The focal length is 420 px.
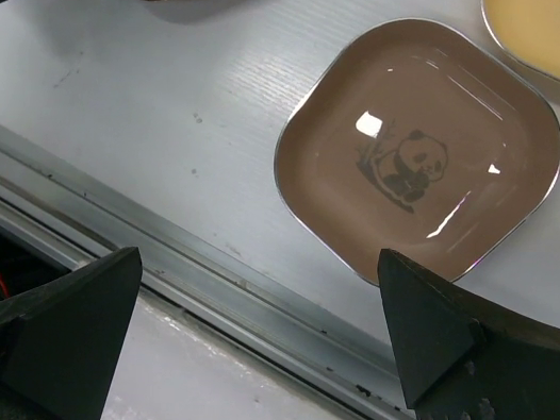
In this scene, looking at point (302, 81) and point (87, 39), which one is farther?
point (87, 39)

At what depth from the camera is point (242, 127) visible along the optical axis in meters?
0.310

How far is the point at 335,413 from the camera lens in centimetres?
30.7

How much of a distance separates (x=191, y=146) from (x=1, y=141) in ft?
0.637

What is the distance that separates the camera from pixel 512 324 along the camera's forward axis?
8.2 centimetres

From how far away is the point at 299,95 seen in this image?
29.6 cm

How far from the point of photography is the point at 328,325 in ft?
1.013

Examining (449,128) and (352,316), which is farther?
(352,316)

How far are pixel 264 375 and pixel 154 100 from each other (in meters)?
0.229

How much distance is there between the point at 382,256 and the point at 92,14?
0.320 metres

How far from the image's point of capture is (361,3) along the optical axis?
280 millimetres

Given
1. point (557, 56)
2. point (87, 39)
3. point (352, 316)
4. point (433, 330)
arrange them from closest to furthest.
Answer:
point (433, 330) < point (557, 56) < point (352, 316) < point (87, 39)

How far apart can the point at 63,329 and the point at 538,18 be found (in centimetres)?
29.4

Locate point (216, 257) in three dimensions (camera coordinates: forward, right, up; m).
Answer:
(0.327, -0.050, -0.037)

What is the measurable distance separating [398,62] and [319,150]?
75mm

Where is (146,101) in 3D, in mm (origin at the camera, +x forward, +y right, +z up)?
(328, -106, 86)

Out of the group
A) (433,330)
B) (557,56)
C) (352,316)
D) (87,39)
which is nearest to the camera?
(433,330)

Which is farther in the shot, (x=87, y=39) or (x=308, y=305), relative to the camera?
(x=87, y=39)

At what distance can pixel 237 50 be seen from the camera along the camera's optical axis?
0.306 meters

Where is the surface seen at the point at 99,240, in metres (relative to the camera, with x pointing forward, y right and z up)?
(0.359, -0.157, -0.027)

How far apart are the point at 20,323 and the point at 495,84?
25.9cm

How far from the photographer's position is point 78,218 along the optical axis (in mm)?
362

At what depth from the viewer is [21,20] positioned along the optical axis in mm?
354
